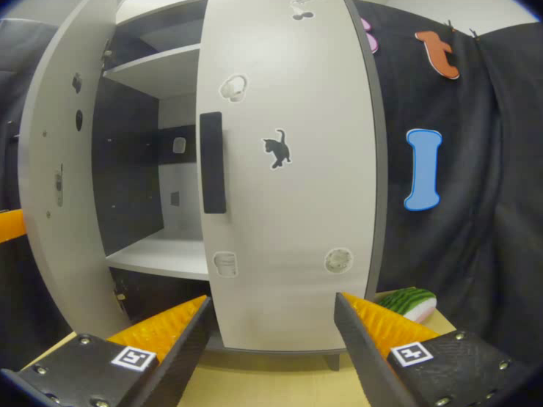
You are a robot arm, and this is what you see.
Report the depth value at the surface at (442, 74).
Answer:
544 millimetres
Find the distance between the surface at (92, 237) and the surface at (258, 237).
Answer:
330 millimetres
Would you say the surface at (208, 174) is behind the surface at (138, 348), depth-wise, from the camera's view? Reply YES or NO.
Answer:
YES
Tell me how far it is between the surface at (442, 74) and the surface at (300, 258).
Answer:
868 millimetres
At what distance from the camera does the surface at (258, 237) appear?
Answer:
329 millimetres
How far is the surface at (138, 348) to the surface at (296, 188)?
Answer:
274 millimetres
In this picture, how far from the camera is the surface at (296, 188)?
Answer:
310 millimetres
